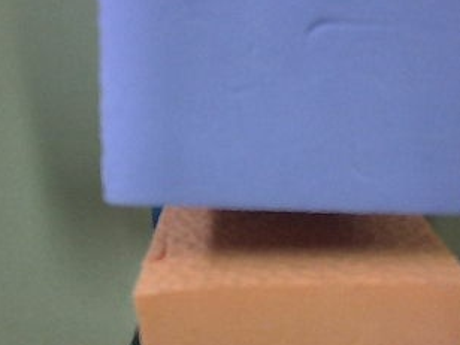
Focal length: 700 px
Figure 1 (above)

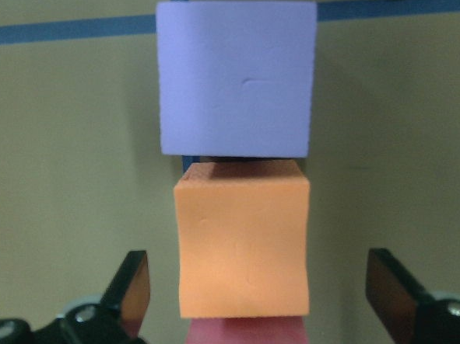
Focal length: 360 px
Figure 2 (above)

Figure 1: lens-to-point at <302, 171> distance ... 0.110 meters
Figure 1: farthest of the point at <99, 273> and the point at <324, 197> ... the point at <99, 273>
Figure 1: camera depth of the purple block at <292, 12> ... 0.105 meters
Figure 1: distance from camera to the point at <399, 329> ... 0.117 meters
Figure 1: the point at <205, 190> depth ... 0.111 meters
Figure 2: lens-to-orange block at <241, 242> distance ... 0.156 meters
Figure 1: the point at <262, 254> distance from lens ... 0.126 meters
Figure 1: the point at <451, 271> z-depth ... 0.118 meters
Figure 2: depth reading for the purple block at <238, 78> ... 0.139 meters
